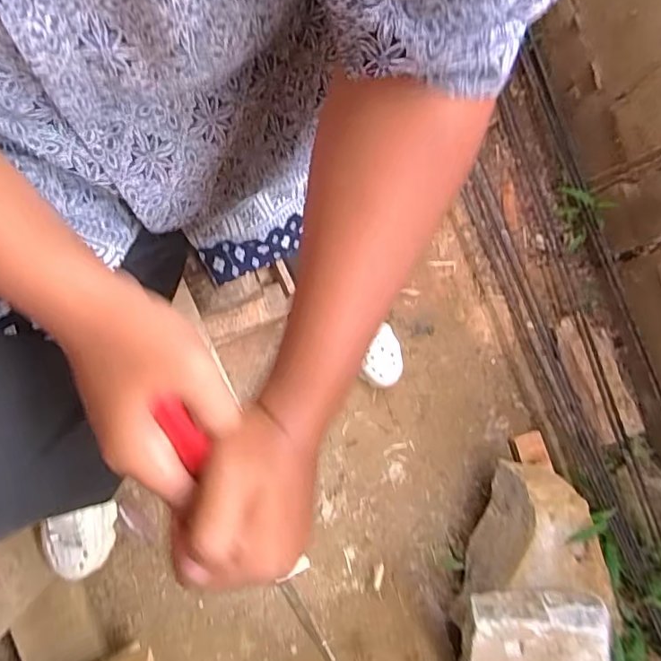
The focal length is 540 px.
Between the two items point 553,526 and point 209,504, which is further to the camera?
point 553,526

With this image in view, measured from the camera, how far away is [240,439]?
287 mm

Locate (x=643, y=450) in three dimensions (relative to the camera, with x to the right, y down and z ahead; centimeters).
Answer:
(76.6, 29.3, 133.1)

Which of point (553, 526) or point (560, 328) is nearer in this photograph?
point (553, 526)

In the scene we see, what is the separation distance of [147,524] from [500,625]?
27.56 inches

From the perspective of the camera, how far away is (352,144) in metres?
0.27

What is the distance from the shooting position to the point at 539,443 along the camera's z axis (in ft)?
4.13

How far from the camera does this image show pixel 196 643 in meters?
1.10

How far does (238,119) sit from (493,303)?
103.1cm

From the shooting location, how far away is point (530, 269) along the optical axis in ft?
4.33

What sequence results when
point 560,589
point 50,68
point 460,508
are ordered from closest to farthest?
1. point 50,68
2. point 560,589
3. point 460,508

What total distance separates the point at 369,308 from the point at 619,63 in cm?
117.8

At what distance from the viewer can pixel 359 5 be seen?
0.769ft

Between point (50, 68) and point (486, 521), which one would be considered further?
point (486, 521)

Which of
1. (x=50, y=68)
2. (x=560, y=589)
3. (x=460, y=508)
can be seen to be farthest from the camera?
(x=460, y=508)

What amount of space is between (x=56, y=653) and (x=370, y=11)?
3.804ft

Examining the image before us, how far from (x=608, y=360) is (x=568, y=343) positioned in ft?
0.36

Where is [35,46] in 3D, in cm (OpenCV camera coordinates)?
(-14.0, -13.5, 25.2)

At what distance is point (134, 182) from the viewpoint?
1.164ft

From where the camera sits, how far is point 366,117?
26.8 cm

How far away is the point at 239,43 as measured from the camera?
12.04 inches

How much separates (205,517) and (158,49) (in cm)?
23.5

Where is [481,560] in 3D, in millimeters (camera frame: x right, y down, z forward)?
(306, 467, 1114)
